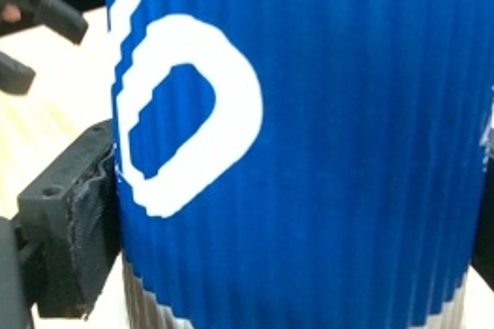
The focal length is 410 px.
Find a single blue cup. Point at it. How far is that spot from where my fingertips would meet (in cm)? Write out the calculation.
Where the fingertips would meet: at (282, 144), depth ≈ 11.2 cm
Single blue cup: at (324, 121), depth ≈ 5.2 cm
Forward = object depth − fingertip depth = 5.2 − 11.2 = -6.0 cm
Right of the fingertips ≈ 0.0 cm
Down from the fingertips ≈ -0.7 cm
Total distance = √(forward² + right² + down²) = √((-6.0)² + 0.0² + (-0.7)²) = 6.0 cm
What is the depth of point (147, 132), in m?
0.06
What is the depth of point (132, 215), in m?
0.07
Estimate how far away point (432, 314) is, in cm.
6.8
